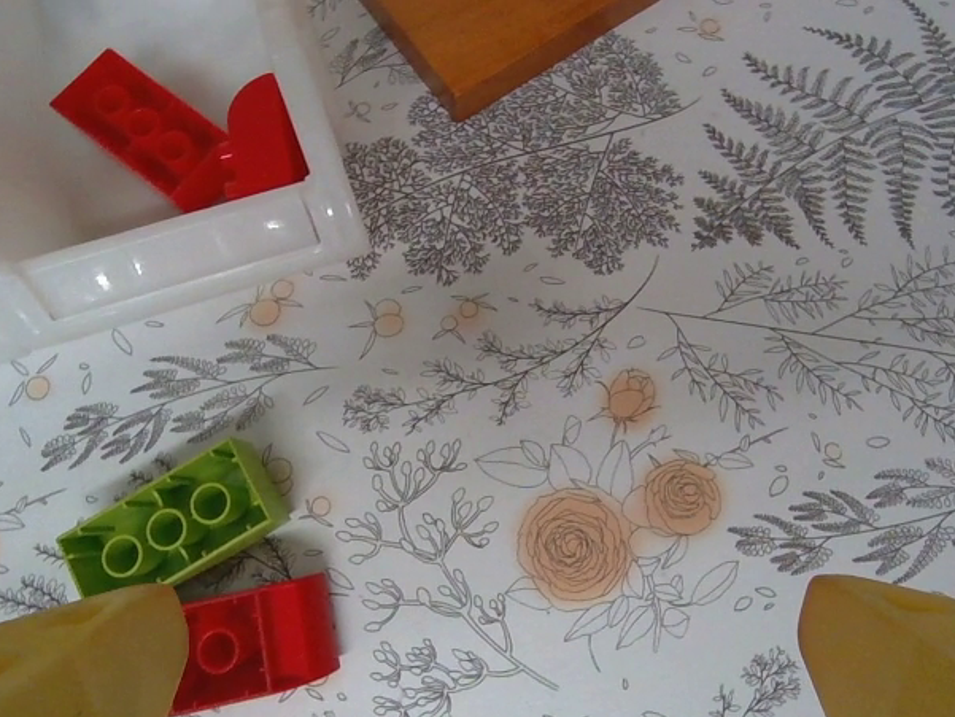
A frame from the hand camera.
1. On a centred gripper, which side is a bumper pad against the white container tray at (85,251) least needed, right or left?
Right
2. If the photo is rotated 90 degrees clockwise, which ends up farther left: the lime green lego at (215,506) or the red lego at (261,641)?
The red lego
